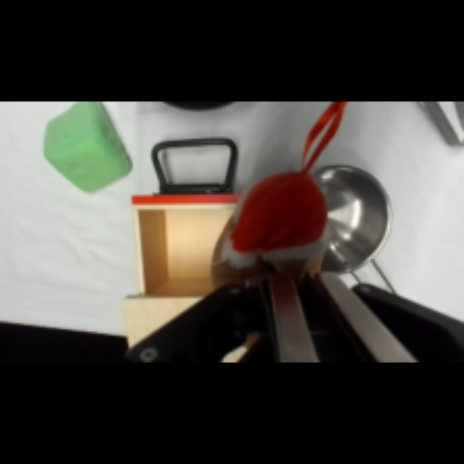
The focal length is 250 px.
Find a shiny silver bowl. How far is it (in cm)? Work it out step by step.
Position in the image: (359, 208)
Opposite edges: (349, 166), (360, 265)
Span in pixels = √((360 - 349)² + (265 - 166)²) = 100 px
True span ≈ 12.1 cm
Distance = focal length · true span / span in pixels = 250 · 12.1 / 100 = 30.2 cm
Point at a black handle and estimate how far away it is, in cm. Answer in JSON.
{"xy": [228, 187], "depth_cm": 29.9}
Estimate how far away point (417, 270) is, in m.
0.35
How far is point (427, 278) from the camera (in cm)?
35.4
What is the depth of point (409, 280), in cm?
35.7
